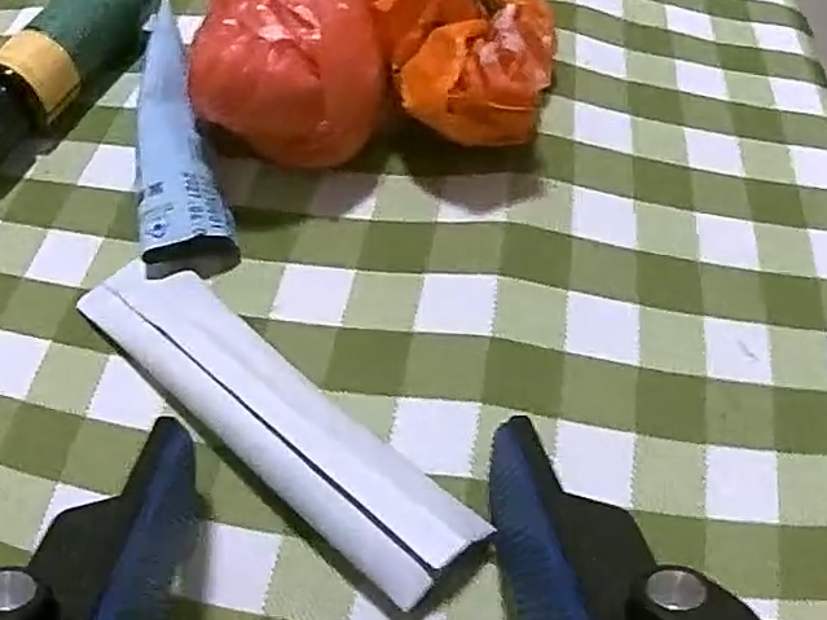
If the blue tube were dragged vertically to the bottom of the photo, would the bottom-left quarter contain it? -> yes
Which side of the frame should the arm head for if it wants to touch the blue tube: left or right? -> left
